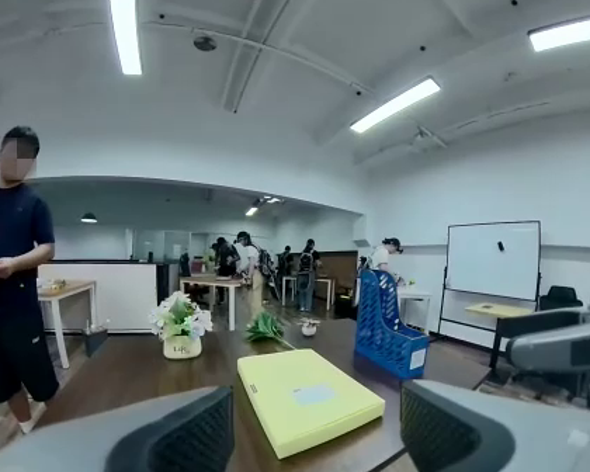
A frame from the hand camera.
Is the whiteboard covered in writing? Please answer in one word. No
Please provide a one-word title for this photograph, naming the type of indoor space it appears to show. Workspace
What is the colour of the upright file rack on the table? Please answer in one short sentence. The upright file rack is blue.
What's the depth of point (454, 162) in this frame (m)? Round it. around 2.6 m
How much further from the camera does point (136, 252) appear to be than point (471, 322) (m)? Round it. around 2.8 m
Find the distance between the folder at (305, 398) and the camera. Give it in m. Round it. around 0.3 m
